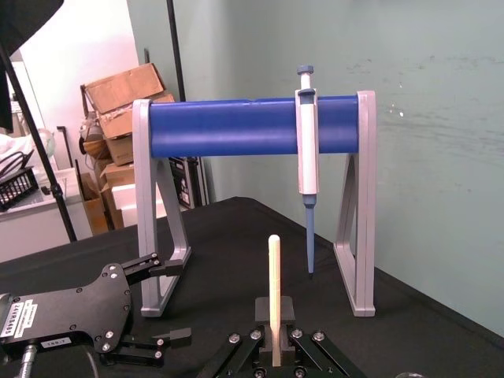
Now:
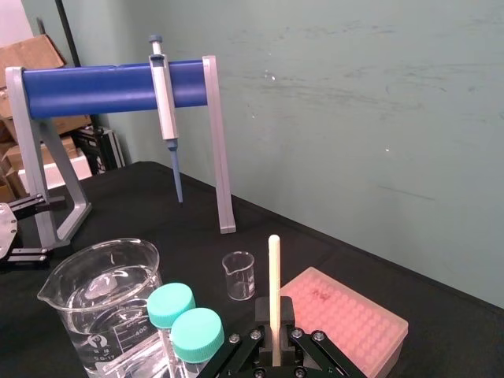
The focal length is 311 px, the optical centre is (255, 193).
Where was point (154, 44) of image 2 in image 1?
[304, 76]
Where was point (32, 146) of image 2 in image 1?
[149, 191]
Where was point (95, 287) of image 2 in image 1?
out of view
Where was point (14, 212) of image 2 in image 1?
[127, 276]
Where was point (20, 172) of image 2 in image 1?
[113, 189]
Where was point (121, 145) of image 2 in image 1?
[206, 169]
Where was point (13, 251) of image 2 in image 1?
[125, 339]
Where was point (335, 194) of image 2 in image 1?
[476, 261]
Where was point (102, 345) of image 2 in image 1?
out of view
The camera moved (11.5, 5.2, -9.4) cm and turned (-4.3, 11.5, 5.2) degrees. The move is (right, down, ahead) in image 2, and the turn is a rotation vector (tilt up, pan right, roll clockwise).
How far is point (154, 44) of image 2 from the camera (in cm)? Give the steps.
In image 1: (304, 76)
Lens distortion: small
With the camera's turn undone = (304, 76) rotated by (4.3, -11.5, -5.2) degrees = (230, 48)
Shift in x = 230 - 154 = 76 px
Pixels from centre = 230 - 255 = -25 px
Depth = (focal length * move right - pixels from centre * move ahead) / shift = (311 * 11.5 - (-25) * (-9.4)) / 76 = (3576.5 - 235) / 76 = 3341.5 / 76 = 44.0 cm
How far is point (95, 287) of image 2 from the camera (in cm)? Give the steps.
In image 1: out of view, so can't triangulate
Estimated depth ≈ 28.9 cm
